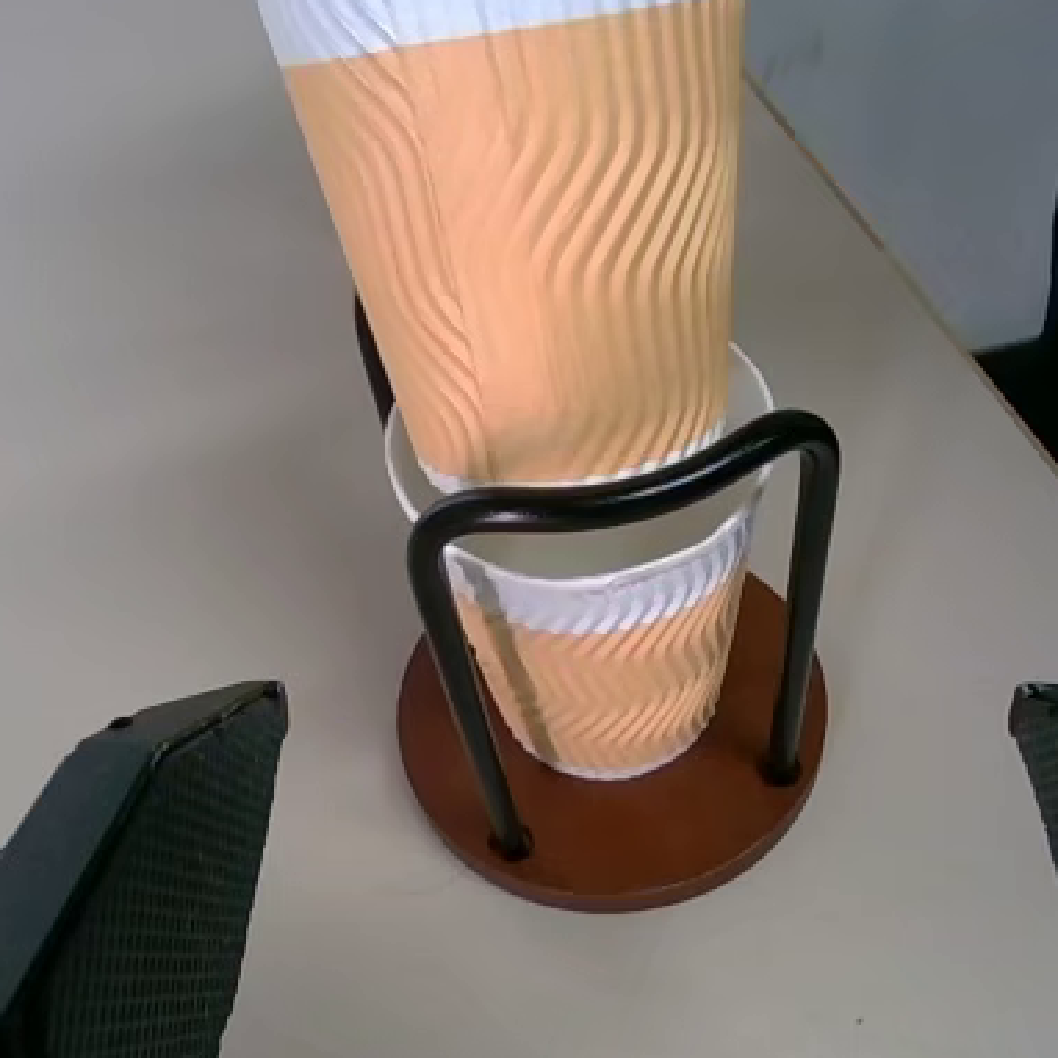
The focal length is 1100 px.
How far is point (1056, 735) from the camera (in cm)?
9.7
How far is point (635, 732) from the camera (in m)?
0.230
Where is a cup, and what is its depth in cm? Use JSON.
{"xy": [519, 128], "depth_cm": 13.1}
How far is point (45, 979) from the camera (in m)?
0.061
